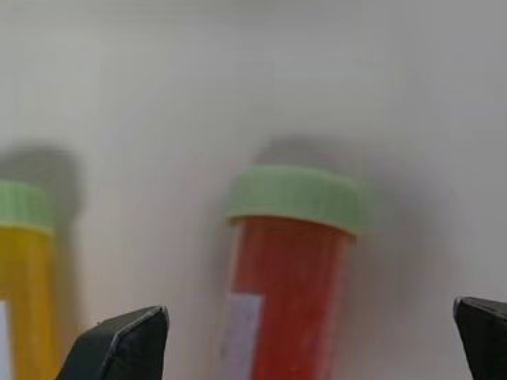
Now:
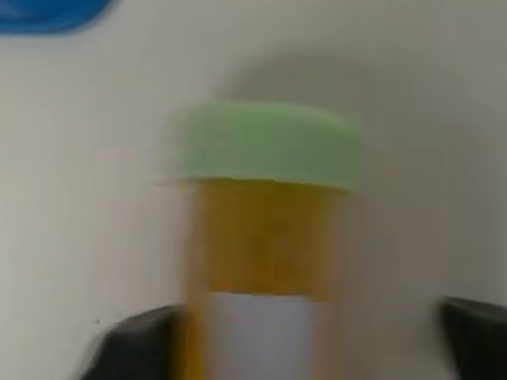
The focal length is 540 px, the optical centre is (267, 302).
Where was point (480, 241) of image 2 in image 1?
[193, 255]
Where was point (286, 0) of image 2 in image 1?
[41, 116]
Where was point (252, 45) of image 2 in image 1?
[21, 149]
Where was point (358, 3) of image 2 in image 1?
[89, 110]
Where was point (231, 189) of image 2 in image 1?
out of view
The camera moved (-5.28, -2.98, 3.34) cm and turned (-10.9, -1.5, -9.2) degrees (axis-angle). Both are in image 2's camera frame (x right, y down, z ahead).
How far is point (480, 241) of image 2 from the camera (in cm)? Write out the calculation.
Same point in image 1: (193, 255)
Lens distortion: small
Corrected for the turn = (193, 255) rotated by (10.9, 1.5, 9.2) degrees = (222, 139)
Parallax in x = 222 - 480 = -258 px
Pixels from centre = 222 - 267 = -45 px
Depth = (focal length * move right - pixels from centre * move ahead) / parallax = (540 * (-5.28) - (-45) * 3.34) / (-258) = (-2851.2 - (-150.3)) / (-258) = -2700.9 / (-258) = 10.5 cm
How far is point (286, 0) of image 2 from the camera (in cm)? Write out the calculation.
Same point in image 1: (41, 116)
Lens distortion: small
Corrected for the turn = (41, 116) rotated by (10.9, 1.5, 9.2) degrees = (80, -43)
Parallax in x = 80 - 286 = -206 px
Pixels from centre = 80 - 267 = -187 px
Depth = (focal length * move right - pixels from centre * move ahead) / parallax = (540 * (-5.28) - (-187) * 3.34) / (-206) = (-2851.2 - (-624.58)) / (-206) = -2226.62 / (-206) = 10.8 cm
